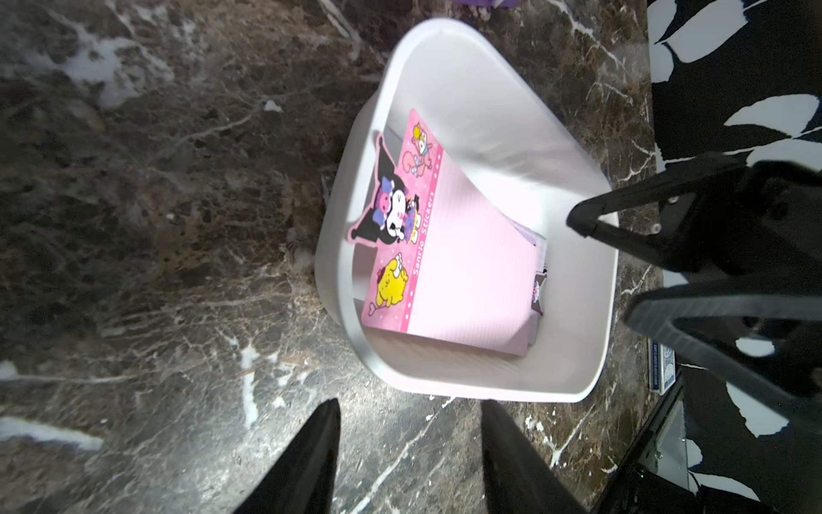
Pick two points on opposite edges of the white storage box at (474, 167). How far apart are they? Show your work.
Actual size ≈ 16.8 cm
Opposite edges: (451, 395), (488, 43)
Size in pixels = √((488 - 451)² + (395 - 43)²) = 354 px
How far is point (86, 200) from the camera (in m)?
0.113
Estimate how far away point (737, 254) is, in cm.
14.3
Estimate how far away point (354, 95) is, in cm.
18.0
